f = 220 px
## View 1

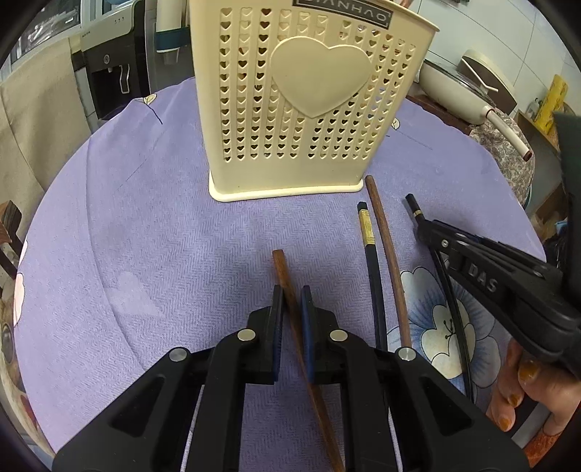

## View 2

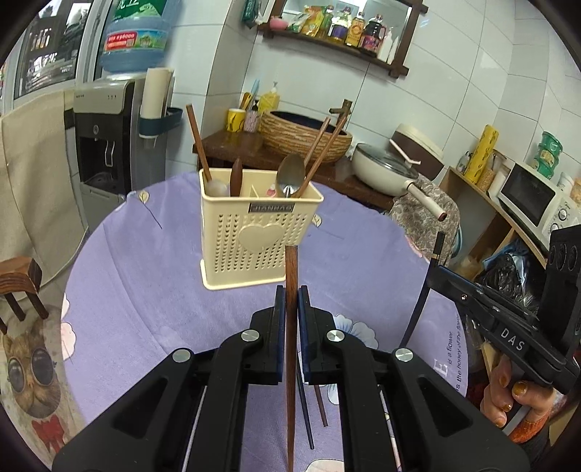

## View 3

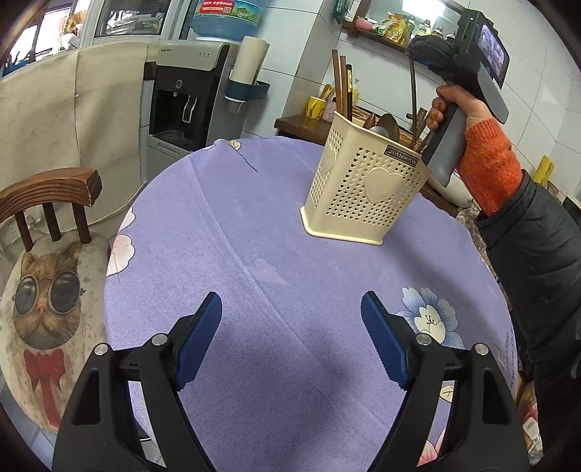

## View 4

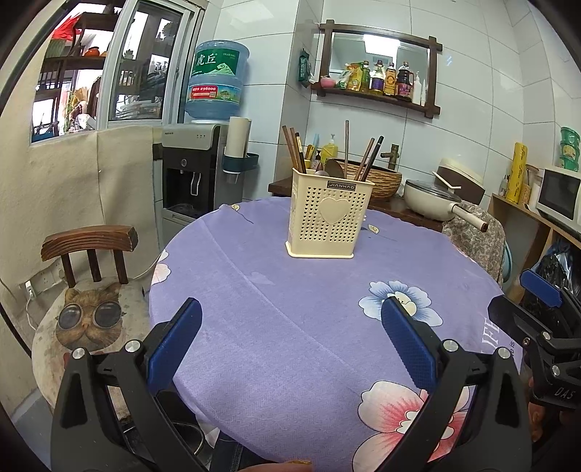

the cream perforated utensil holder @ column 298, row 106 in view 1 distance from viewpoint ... 0.111 m
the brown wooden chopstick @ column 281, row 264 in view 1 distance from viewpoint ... 0.138 m
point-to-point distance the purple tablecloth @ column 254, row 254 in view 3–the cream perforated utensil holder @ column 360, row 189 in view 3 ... 0.145 m
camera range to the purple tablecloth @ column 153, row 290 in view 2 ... 0.266 m
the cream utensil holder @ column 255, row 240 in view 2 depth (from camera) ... 0.268 m
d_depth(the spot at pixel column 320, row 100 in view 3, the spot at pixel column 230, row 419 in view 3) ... 0.805 m
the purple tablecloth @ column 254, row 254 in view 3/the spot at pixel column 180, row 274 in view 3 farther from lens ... the purple tablecloth @ column 254, row 254 in view 3
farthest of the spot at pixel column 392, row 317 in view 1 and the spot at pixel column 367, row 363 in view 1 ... the spot at pixel column 392, row 317 in view 1
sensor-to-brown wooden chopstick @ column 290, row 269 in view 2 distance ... 0.119 m
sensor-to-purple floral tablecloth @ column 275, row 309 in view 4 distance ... 0.282 m
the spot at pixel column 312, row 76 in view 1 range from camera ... 0.096 m
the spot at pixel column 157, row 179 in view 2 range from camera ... 0.835 m
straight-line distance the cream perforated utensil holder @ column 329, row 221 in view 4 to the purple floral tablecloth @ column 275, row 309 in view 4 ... 0.186 m
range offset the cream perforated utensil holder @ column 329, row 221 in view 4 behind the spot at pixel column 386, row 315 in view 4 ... 0.290 m
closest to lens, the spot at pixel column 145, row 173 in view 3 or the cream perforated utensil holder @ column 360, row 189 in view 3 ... the cream perforated utensil holder @ column 360, row 189 in view 3
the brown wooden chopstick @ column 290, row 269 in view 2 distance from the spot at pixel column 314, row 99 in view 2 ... 1.131 m
